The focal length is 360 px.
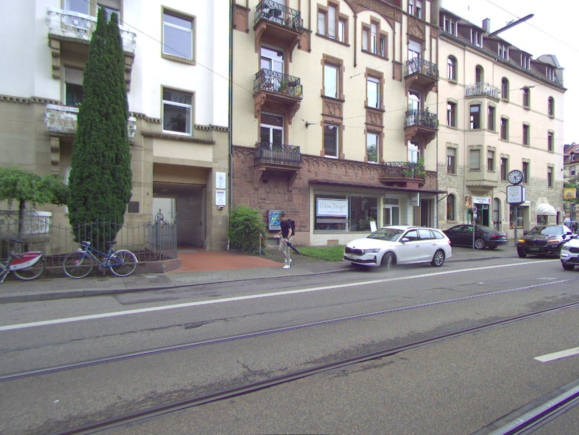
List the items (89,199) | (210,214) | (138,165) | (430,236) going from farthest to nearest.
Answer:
(210,214), (138,165), (430,236), (89,199)

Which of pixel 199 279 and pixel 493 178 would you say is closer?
pixel 199 279

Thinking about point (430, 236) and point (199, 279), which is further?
point (430, 236)

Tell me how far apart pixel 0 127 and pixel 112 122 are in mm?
6439

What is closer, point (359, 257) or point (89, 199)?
point (89, 199)

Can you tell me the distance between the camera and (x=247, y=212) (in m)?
15.8

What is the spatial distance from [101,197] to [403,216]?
20003mm

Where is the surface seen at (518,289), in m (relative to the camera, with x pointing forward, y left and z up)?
(7.75, -5.06, -1.54)

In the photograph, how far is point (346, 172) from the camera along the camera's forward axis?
72.4ft

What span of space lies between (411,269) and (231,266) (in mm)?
5814

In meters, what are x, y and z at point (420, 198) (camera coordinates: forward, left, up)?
(27.25, -10.08, 1.44)

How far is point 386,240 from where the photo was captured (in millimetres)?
12088

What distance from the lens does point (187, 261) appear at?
1192 cm

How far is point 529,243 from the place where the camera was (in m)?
17.8

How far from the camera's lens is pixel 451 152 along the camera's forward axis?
27945 millimetres

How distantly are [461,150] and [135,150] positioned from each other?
2417 centimetres

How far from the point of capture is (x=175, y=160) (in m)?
16.6

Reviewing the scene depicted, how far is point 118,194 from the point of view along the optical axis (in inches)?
414

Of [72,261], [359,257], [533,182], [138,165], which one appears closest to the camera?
[72,261]

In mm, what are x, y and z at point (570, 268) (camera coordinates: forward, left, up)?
(11519, -9260, -1597)

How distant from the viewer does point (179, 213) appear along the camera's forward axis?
24156 millimetres

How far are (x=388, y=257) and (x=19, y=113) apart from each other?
48.0 feet

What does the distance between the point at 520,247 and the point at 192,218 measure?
18134 millimetres
